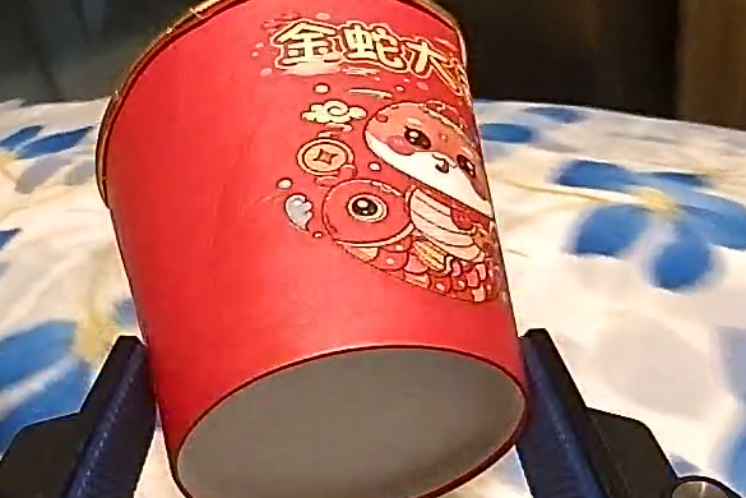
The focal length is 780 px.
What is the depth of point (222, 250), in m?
0.103
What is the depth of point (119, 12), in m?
1.253
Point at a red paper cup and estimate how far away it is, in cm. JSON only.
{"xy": [293, 185], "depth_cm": 10.5}
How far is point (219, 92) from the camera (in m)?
0.117
